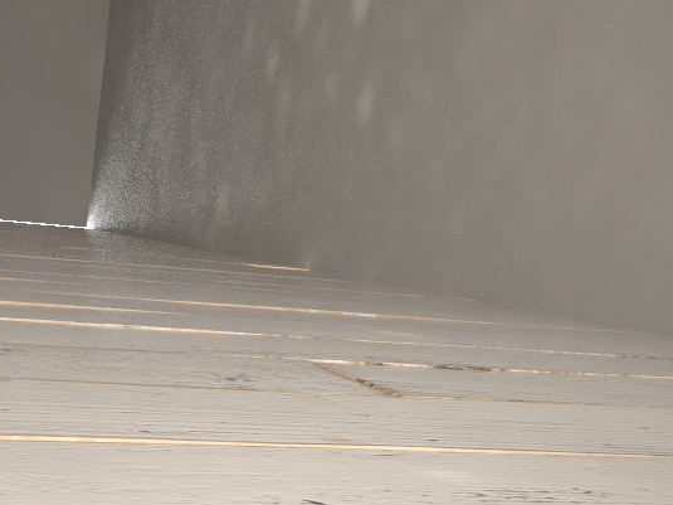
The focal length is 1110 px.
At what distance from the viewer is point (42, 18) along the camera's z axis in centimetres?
535

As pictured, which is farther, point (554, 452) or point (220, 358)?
point (220, 358)

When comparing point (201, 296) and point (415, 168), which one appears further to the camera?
point (415, 168)

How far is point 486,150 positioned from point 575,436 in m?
1.41

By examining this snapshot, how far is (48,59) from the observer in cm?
538

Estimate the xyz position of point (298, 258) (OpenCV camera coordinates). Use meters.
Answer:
(-0.10, 0.01, 2.81)

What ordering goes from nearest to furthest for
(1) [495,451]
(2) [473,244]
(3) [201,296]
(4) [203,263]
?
(1) [495,451]
(3) [201,296]
(2) [473,244]
(4) [203,263]

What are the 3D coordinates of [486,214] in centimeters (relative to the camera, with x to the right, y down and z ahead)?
(26, -7, 200)

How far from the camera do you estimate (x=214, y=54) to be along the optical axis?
3653 mm

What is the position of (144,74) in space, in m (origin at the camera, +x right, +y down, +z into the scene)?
(-0.81, -0.74, 4.60)

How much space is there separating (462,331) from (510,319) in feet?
1.07

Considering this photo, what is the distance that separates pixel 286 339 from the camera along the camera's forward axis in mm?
1005

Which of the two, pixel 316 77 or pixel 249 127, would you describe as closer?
pixel 316 77

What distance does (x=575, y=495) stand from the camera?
0.48m

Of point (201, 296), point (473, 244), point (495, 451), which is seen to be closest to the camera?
point (495, 451)

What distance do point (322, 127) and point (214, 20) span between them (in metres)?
1.13

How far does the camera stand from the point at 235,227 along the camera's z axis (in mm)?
3295

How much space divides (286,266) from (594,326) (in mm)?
1220

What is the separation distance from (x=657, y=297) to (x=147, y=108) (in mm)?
3211

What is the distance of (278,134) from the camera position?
3.02 meters

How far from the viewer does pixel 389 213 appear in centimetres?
235

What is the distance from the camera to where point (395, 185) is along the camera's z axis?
2.34 meters

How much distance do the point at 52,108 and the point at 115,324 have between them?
466cm
